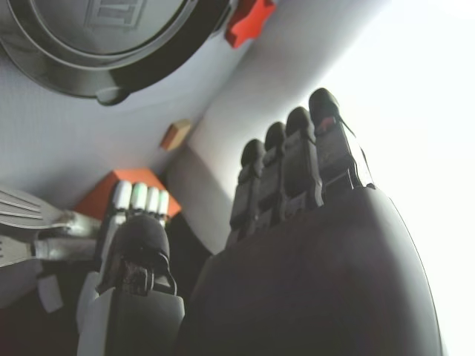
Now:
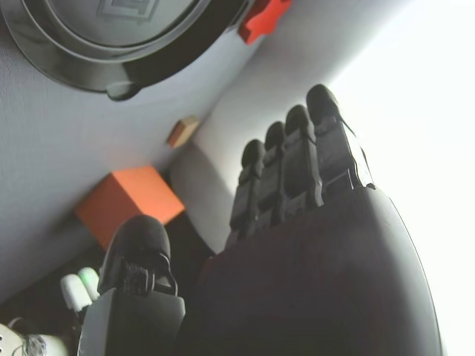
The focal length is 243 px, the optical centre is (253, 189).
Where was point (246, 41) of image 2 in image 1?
[233, 45]
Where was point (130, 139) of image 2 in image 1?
[124, 142]
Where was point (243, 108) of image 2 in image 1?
[234, 111]
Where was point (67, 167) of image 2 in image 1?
[63, 171]
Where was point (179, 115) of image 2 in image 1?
[171, 119]
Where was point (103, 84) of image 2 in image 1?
[92, 90]
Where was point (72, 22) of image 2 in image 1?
[60, 32]
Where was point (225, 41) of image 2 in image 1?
[211, 46]
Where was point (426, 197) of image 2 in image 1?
[416, 193]
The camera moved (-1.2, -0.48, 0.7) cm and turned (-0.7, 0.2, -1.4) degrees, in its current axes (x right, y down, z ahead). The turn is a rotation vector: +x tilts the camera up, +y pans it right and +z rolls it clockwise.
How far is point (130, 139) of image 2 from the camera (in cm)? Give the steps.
Match in image 1: (124, 142)
Lens distortion: small
With the camera's turn undone = (124, 142) rotated by (0.7, -0.2, 1.4) degrees = (124, 136)
Shift in x = 124 − 130 = -6 px, too small to triangulate
Estimated depth ≈ 30.6 cm
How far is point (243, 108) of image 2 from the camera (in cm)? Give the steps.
Match in image 1: (234, 111)
Lens distortion: small
With the camera's turn undone = (234, 111) rotated by (0.7, -0.2, 1.4) degrees = (235, 107)
Shift in x = 235 − 243 = -8 px, too small to triangulate
Estimated depth ≈ 39.0 cm
